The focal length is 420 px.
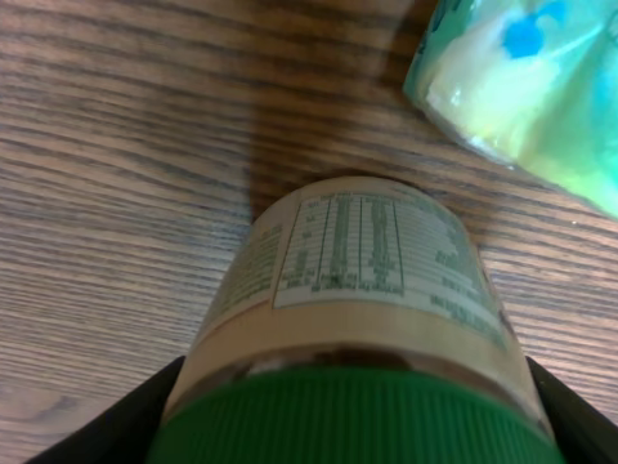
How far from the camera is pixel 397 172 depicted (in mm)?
101

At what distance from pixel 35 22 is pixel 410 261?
96 millimetres

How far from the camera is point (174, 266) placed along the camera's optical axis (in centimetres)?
12.6

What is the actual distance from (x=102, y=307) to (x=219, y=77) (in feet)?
0.285

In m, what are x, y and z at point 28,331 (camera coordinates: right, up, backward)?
(-0.097, -0.035, -0.150)

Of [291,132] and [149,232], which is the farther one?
[149,232]

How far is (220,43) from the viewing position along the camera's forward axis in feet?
0.301

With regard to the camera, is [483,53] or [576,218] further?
[576,218]

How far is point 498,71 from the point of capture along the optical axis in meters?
0.062

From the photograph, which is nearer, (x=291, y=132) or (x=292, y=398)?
(x=292, y=398)

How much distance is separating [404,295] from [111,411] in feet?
0.169

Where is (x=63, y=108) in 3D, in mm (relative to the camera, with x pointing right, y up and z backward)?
(-59, 30, -105)

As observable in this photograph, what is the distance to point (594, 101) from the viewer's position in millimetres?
61

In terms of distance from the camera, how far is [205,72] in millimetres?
95

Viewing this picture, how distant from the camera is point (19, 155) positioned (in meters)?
0.113

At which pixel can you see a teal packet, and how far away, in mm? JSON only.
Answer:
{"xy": [577, 90], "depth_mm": 61}

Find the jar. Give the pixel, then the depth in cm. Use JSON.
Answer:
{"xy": [358, 276], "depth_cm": 6.7}

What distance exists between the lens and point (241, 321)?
2.56 inches
